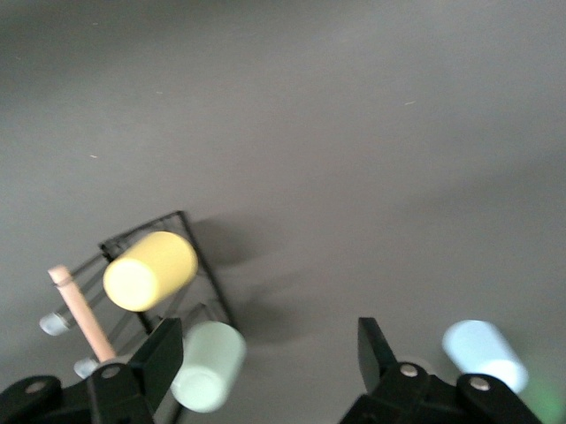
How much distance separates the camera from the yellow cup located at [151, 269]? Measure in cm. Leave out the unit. 34.9
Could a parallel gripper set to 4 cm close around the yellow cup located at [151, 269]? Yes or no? No
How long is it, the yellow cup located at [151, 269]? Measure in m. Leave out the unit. 0.117
